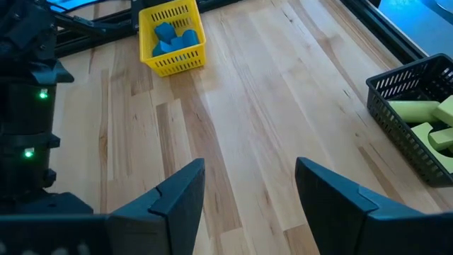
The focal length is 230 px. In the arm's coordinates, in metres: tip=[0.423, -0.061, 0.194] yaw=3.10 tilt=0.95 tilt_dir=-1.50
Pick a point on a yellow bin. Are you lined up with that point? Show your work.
Yellow bin: at (171, 38)
Spot straight below the gripper: (267, 234)
Gap right in the picture ≈ -0.161 m
Gap up in the picture ≈ 0.358 m
Picture right, in the arm's axes = (cos(yaw), sin(yaw)) = (cos(3.10), sin(3.10)) = (-0.999, 0.042)
Picture up, in the arm's axes = (-sin(yaw), cos(yaw)) = (-0.042, -0.999)
Move = gap right * picture right + gap up * picture up = -0.161 * (-0.999, 0.042) + 0.358 * (-0.042, -0.999) = (0.146, -0.364) m
Goal = tip + move = (0.423, -0.061) + (0.146, -0.364) = (0.569, -0.425) m
Length of the move = sqrt(0.146^2 + (-0.364)^2) = 0.392 m
Lined up (within 0.02 m)? 0.392 >= 0.02, so no
